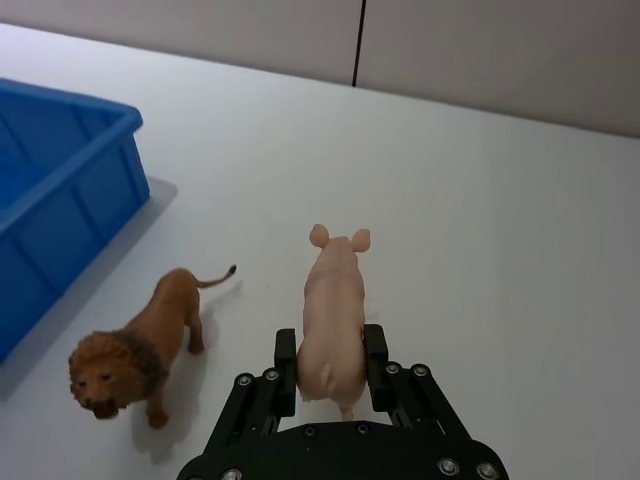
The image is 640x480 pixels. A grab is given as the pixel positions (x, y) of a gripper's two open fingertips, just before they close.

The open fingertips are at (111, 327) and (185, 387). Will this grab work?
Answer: Yes

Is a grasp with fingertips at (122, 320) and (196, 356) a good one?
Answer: Yes

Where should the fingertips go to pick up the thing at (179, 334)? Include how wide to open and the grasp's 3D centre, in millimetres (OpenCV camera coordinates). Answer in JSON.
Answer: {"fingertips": [[106, 327], [202, 355]], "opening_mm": 50, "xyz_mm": [-78, 48, 185]}

